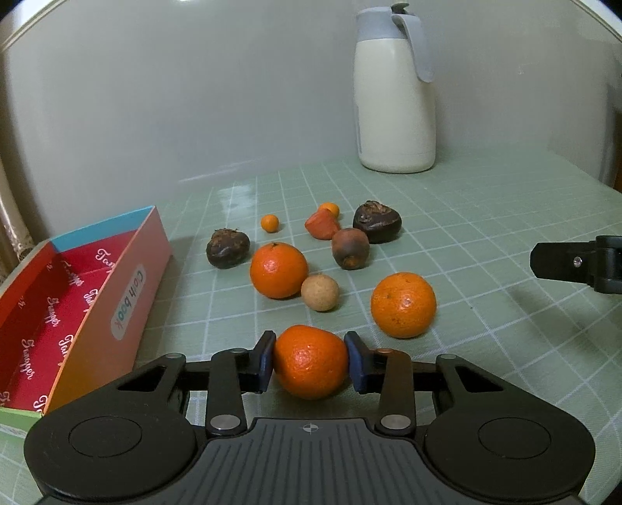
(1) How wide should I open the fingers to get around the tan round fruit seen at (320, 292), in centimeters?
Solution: Roughly 2.6cm
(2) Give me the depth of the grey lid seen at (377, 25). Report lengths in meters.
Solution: Roughly 0.289m
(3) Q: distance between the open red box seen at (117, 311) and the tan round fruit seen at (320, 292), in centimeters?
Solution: Roughly 13.7cm
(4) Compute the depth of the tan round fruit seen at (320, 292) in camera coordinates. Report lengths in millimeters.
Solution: Roughly 183mm
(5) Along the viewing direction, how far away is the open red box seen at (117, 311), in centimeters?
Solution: Roughly 16.1cm
